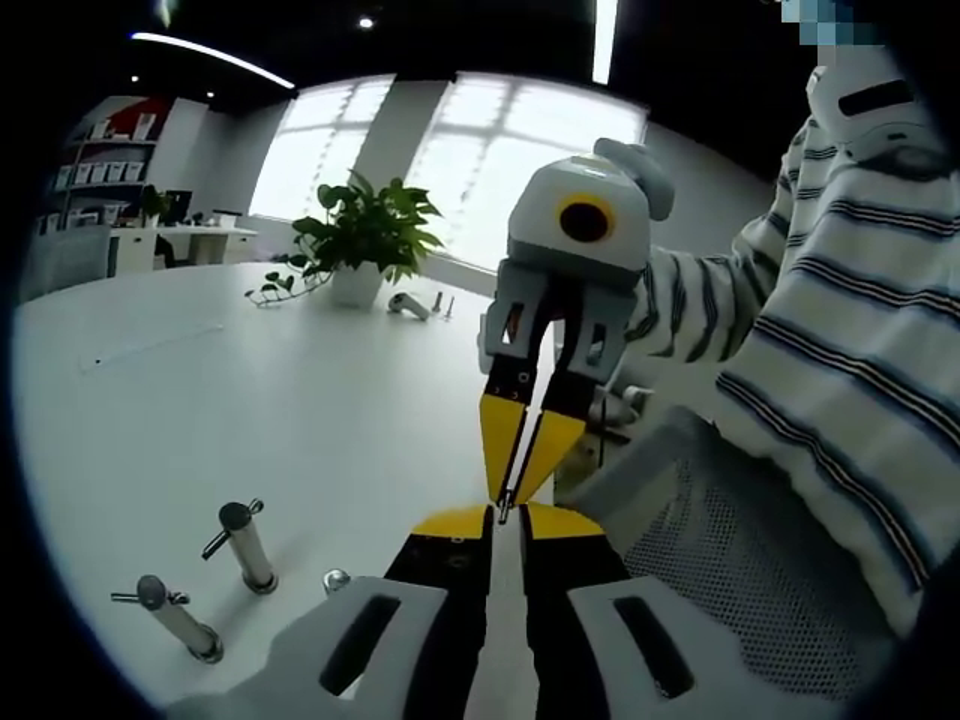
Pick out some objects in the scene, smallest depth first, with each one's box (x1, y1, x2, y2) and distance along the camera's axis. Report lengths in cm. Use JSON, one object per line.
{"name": "green potted plant", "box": [246, 171, 442, 309], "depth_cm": 67.3}
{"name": "grey cylindrical device", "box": [388, 292, 430, 321], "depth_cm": 85.1}

